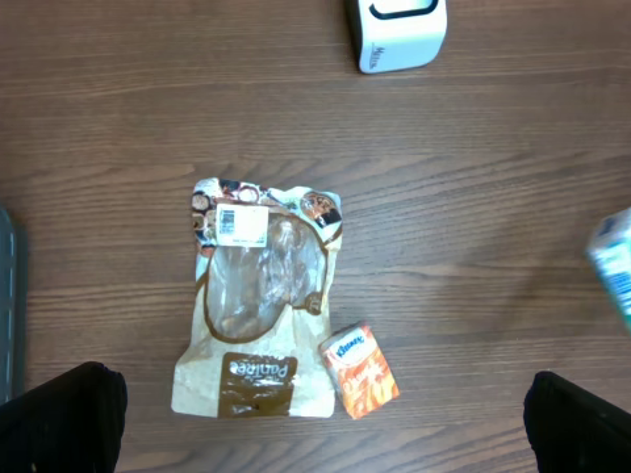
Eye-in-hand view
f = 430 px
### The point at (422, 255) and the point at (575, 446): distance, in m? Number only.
0.379

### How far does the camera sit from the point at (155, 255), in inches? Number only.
17.1

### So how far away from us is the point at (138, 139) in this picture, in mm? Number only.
451

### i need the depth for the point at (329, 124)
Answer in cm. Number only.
46.5

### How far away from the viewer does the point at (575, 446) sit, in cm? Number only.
7.7

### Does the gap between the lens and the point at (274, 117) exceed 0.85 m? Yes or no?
No.

